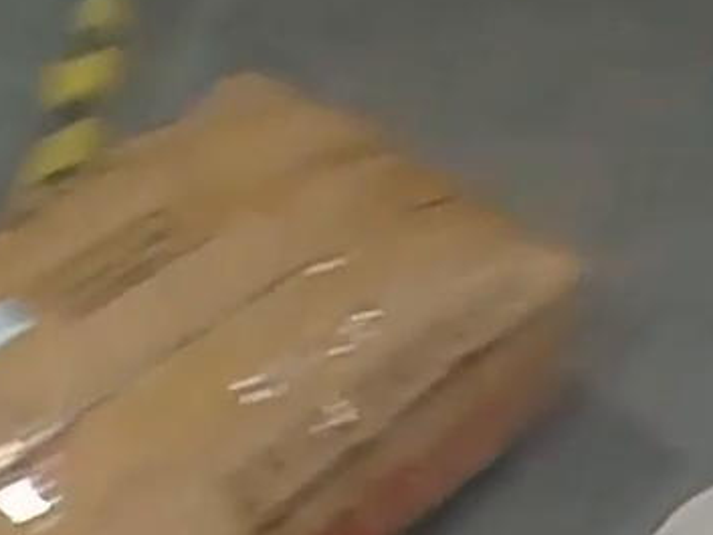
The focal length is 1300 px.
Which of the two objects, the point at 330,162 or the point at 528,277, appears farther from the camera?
the point at 330,162

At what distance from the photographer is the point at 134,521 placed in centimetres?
104.1

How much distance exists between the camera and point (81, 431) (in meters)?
1.023

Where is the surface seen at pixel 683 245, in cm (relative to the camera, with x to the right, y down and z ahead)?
(30.2, -1.9, 125.1)

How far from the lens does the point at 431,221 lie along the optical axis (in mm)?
1267

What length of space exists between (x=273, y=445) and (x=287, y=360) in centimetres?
8.0

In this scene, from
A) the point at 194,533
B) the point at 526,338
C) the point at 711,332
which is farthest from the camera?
the point at 711,332

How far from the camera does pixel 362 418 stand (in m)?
1.141

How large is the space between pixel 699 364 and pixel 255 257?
0.505 metres

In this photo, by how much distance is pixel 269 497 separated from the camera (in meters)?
1.090

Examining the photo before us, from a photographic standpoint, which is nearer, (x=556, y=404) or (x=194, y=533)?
(x=194, y=533)

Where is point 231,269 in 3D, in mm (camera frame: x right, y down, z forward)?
(-116, 2, 1206)

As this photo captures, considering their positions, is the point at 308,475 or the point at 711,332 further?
the point at 711,332

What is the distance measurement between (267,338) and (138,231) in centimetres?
23.4

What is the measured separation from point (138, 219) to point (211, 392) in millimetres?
283

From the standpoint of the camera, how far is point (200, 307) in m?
1.206

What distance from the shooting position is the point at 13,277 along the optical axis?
3.955 feet

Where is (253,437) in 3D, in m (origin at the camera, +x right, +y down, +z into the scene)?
(-0.086, 0.142, 1.081)

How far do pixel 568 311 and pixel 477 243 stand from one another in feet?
0.345

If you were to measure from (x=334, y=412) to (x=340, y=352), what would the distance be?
5.5 centimetres

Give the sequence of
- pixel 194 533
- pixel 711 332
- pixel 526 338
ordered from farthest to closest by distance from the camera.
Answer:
1. pixel 711 332
2. pixel 526 338
3. pixel 194 533

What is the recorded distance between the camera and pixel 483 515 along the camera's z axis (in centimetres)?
138.6

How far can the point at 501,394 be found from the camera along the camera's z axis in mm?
1255
